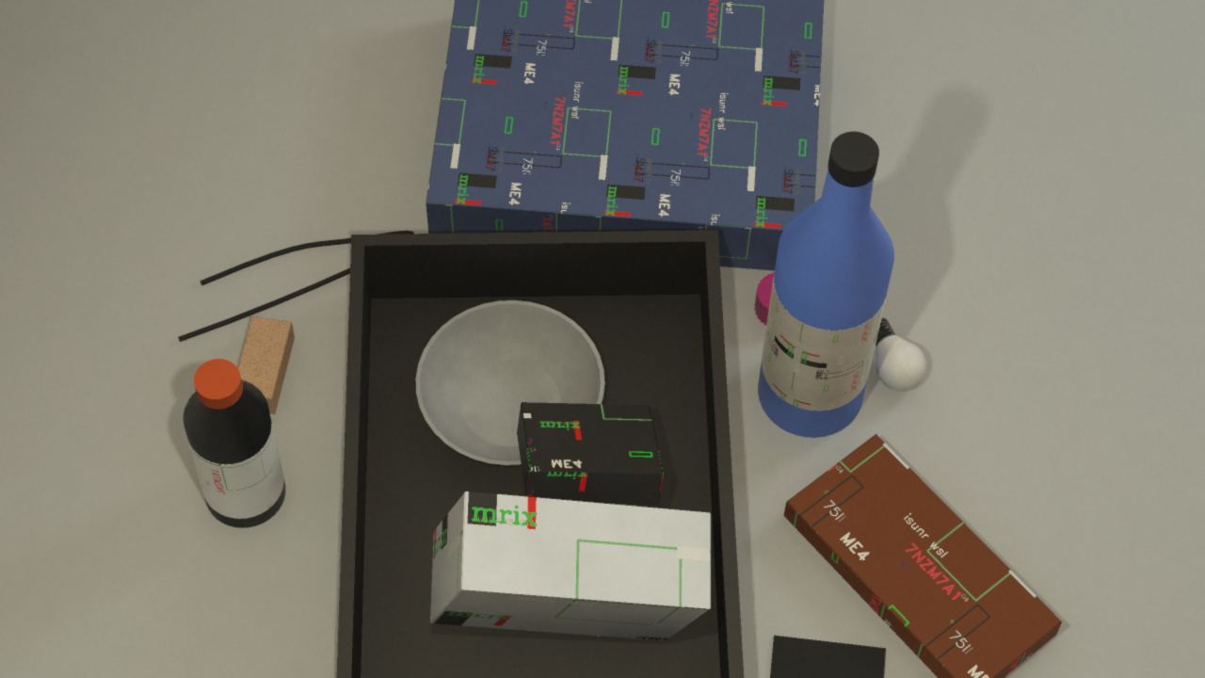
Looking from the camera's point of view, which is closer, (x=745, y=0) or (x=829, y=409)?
(x=829, y=409)

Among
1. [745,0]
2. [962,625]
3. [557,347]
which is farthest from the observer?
[745,0]

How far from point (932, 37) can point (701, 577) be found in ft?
1.879

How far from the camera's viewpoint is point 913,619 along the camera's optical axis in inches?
63.50

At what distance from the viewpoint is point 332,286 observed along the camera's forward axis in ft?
5.791

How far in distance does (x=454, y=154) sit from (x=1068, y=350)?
471 millimetres

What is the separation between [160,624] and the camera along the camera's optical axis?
5.339 feet

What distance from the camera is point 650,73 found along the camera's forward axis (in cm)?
179.7

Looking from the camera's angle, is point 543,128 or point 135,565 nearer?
point 135,565

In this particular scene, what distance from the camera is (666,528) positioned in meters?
1.523

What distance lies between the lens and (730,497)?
1.599 metres

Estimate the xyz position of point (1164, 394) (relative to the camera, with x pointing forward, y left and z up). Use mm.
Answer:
(1730, -405, -40)

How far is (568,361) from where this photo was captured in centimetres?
171.6

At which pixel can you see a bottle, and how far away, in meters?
(827, 299), 1.547 meters

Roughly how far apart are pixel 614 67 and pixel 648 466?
1.176 feet

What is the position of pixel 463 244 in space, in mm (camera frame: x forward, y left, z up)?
(1697, 98, 67)

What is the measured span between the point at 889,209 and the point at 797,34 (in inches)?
5.90

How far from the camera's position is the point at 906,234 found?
1796 mm
